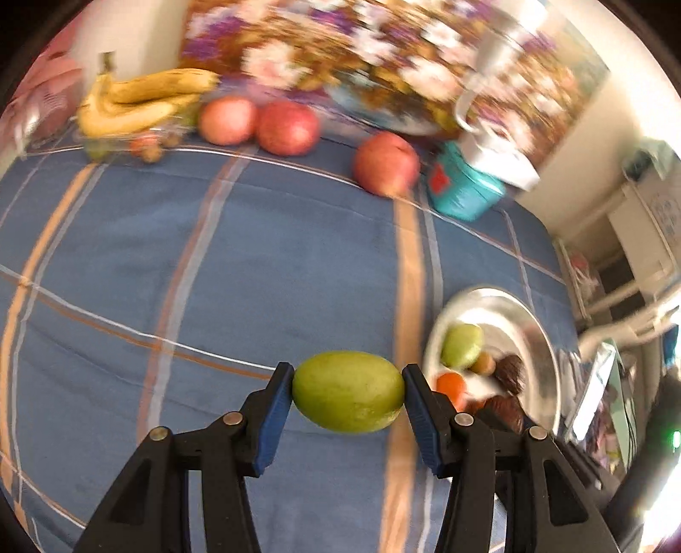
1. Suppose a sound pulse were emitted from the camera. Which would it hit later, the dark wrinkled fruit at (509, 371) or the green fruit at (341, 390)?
The dark wrinkled fruit.
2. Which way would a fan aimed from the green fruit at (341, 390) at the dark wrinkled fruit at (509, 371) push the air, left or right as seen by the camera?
Right.
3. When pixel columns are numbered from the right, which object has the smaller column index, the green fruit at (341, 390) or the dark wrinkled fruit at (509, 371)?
The dark wrinkled fruit.
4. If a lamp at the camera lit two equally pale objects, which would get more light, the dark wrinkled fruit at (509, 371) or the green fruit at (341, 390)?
The green fruit.
